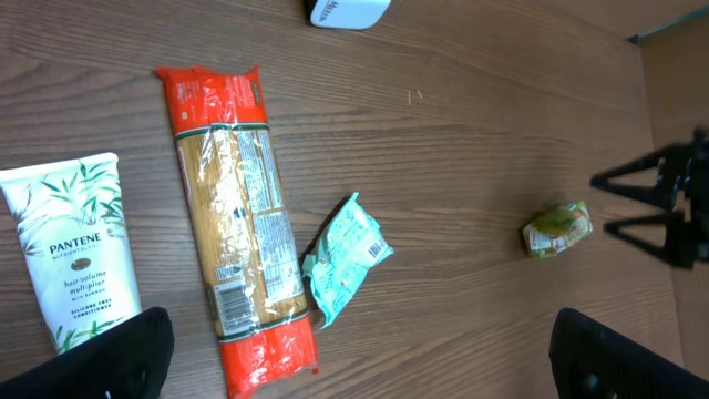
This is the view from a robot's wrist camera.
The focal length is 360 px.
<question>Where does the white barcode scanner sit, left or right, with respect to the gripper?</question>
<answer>Left</answer>
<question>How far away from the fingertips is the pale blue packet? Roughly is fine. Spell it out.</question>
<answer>Twenty-eight centimetres</answer>
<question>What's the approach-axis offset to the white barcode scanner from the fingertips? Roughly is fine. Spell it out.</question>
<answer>Thirty-eight centimetres</answer>
